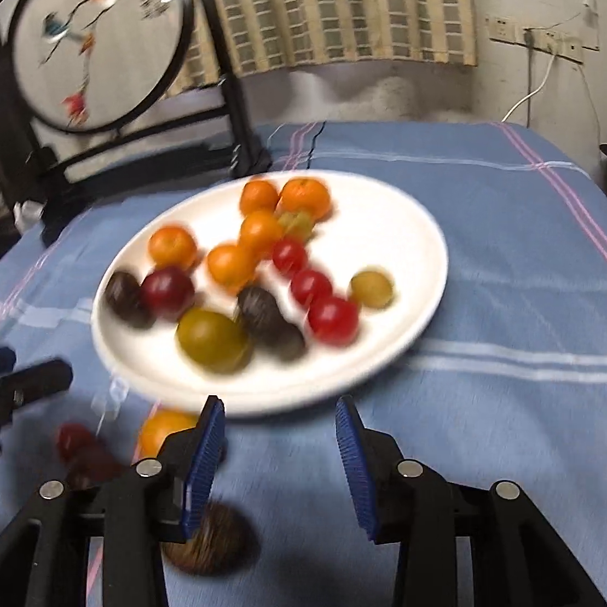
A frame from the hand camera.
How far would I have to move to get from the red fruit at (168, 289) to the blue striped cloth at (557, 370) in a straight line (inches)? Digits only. 10.0
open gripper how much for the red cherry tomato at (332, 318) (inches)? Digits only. 1.1
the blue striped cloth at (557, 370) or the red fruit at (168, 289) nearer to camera blue striped cloth
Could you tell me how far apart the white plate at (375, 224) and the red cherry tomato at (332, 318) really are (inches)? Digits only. 4.9
